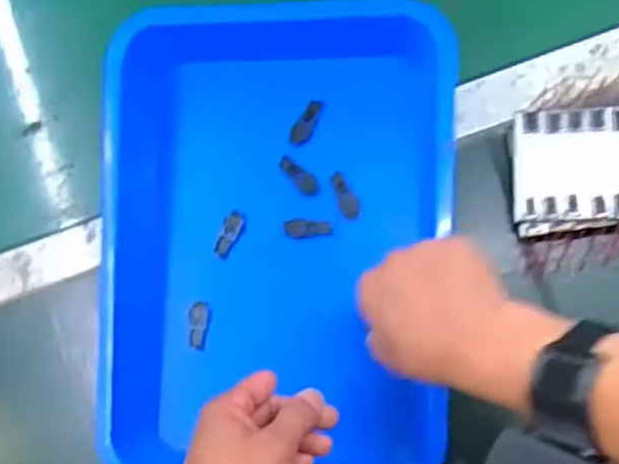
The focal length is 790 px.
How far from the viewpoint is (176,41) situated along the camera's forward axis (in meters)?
0.645

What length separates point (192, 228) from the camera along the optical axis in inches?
25.67

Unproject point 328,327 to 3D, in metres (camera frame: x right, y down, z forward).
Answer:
(0.015, 0.077, 0.628)

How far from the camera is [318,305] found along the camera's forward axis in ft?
2.074

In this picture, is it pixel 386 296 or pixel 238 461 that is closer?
pixel 238 461

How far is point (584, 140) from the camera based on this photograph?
580 millimetres

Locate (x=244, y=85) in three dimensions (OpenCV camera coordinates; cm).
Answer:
(-5.1, -11.2, 65.6)

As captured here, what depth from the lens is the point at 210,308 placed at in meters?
0.643

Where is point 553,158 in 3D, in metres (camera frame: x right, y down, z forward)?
(0.177, -0.051, 0.582)

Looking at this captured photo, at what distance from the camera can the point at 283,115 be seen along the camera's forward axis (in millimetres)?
655

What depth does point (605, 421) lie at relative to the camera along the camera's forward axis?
382 mm

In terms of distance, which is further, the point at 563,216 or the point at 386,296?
the point at 563,216

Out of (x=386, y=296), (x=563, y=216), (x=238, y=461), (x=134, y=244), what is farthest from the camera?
(x=134, y=244)

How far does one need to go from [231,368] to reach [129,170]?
175 mm

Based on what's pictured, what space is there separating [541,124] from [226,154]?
245mm

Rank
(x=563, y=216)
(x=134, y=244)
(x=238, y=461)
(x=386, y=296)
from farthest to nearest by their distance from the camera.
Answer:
(x=134, y=244) → (x=563, y=216) → (x=386, y=296) → (x=238, y=461)

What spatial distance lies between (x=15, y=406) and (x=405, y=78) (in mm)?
421

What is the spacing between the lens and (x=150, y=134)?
2.148 ft

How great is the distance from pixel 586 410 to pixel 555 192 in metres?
0.226

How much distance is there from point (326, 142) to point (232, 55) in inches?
3.89

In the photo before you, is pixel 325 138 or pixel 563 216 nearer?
pixel 563 216

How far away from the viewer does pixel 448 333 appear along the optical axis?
47.7 cm

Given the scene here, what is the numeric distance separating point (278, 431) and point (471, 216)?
241 mm
